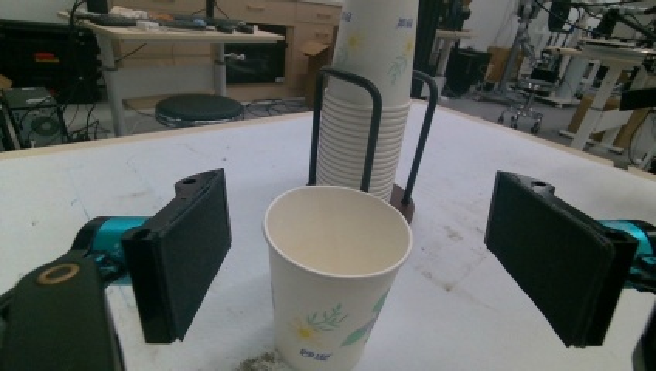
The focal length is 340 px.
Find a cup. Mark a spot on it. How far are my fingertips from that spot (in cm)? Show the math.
Where the fingertips would meet: pixel (358, 204), depth ≈ 11.2 cm
Cup: pixel (338, 235), depth ≈ 18.8 cm
Forward = object depth - fingertip depth = 18.8 - 11.2 = 7.6 cm
Right of the fingertips ≈ -0.4 cm
Down from the fingertips ≈ 2.2 cm
Distance = √(forward² + right² + down²) = √(7.6² + (-0.4)² + 2.2²) = 7.9 cm
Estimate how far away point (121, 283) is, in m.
0.073
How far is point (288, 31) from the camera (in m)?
2.679
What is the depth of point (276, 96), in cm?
285.9
